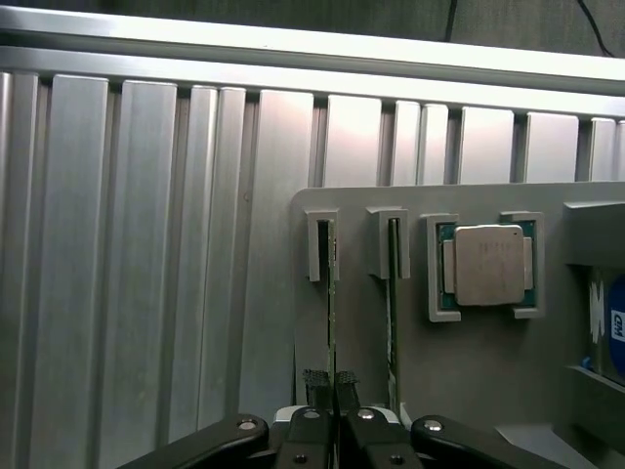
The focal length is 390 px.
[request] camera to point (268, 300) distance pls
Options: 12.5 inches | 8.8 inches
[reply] 8.8 inches
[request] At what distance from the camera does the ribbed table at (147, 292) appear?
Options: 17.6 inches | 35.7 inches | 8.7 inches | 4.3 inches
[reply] 8.7 inches
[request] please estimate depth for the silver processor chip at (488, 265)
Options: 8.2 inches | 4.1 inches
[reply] 8.2 inches
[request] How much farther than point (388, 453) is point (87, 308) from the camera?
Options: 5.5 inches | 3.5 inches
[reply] 5.5 inches
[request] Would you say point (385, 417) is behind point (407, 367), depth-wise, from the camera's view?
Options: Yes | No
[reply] No
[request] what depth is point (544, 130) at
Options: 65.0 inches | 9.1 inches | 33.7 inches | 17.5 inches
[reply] 9.1 inches
